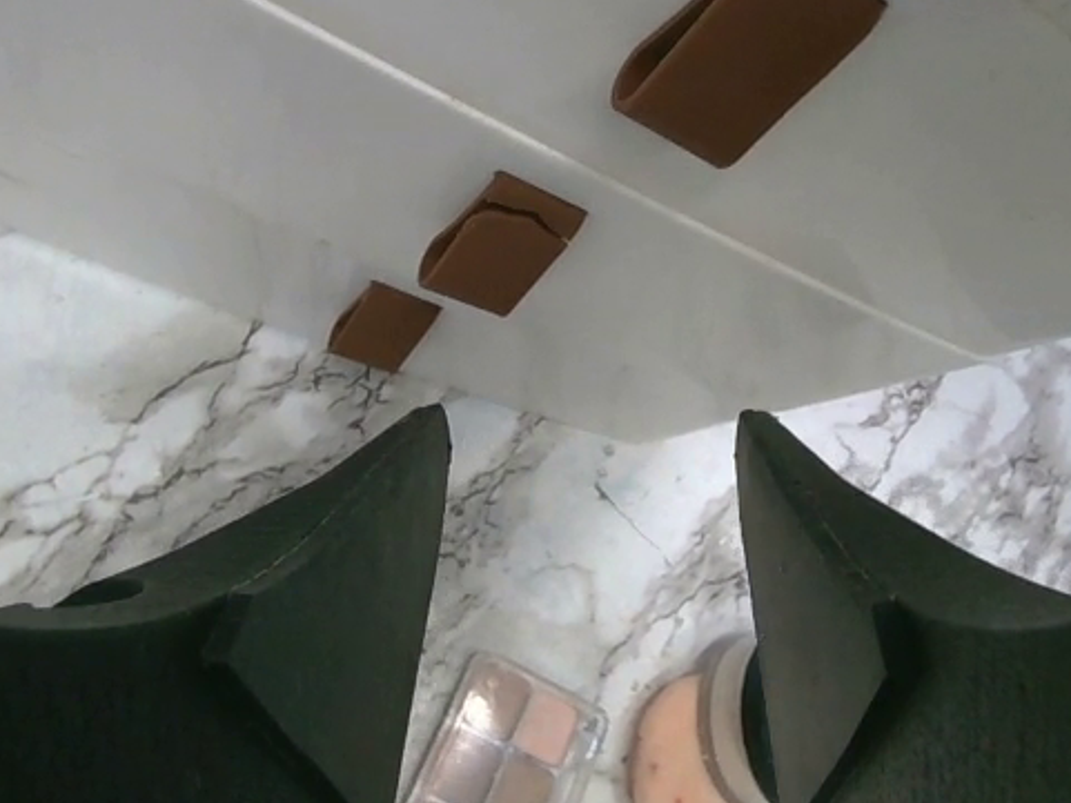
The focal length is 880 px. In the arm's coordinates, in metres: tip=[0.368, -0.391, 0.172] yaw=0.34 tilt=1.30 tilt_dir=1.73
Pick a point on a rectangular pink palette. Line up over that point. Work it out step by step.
Rectangular pink palette: at (517, 744)
Where the gripper would land: (331, 528)
Gap right in the picture ≈ 0.067 m
Gap up in the picture ≈ -0.064 m
Picture right, in the arm's axes = (cos(yaw), sin(yaw)) = (cos(0.34), sin(0.34)) = (0.943, 0.333)
Picture up, in the arm's axes = (-sin(yaw), cos(yaw)) = (-0.333, 0.943)
Move = gap right · picture right + gap up · picture up = 0.067 · (0.943, 0.333) + (-0.064) · (-0.333, 0.943) = (0.084, -0.038) m
Goal = tip + move = (0.368, -0.391) + (0.084, -0.038) = (0.452, -0.429) m
Length of the move = √(0.084² + (-0.038)²) = 0.092 m
Lined up to begin with (within 0.02 m)? 0.092 ≥ 0.02, so no
